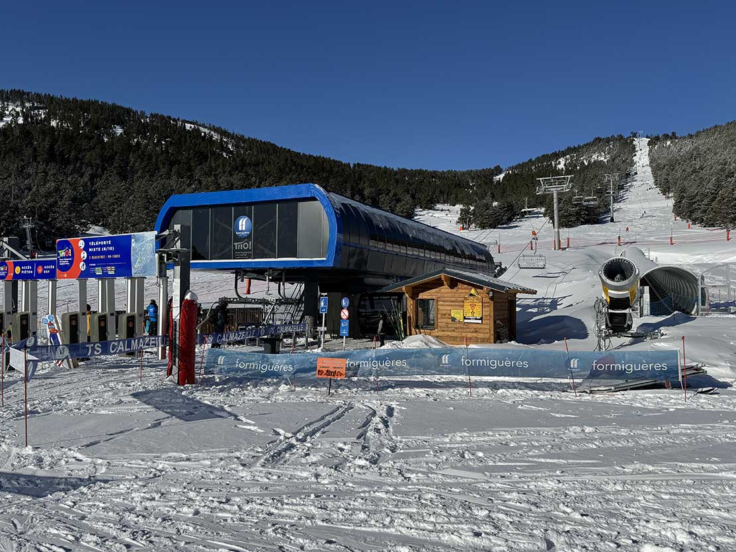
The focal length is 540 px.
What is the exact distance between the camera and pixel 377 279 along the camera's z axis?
29527 mm

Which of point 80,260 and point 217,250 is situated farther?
point 217,250

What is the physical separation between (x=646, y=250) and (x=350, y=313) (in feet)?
132

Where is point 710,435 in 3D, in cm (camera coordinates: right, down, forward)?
(538, 250, 839)

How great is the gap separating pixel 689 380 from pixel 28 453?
1427 cm

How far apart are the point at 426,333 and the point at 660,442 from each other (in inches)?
561

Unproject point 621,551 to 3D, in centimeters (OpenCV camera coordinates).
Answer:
(212, 229, 447)

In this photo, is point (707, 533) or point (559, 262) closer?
point (707, 533)

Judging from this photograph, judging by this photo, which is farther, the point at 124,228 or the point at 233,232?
the point at 124,228

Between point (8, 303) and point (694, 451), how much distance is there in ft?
63.8

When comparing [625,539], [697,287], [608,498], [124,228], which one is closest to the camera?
[625,539]

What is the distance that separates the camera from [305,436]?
8.35 meters

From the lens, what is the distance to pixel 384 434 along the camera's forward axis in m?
8.51

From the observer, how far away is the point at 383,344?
850 inches

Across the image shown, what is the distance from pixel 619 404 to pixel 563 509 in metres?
6.48

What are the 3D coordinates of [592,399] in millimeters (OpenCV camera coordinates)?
(4812, 2654, 11513)

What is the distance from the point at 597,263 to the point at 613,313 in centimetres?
2770

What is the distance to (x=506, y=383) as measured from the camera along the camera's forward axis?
1347cm

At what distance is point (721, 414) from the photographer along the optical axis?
32.9 feet

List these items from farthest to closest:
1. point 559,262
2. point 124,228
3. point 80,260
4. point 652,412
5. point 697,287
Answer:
1. point 124,228
2. point 559,262
3. point 697,287
4. point 80,260
5. point 652,412

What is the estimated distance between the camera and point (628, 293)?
20740 millimetres

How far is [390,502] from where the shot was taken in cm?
562

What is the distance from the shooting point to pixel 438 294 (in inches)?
869
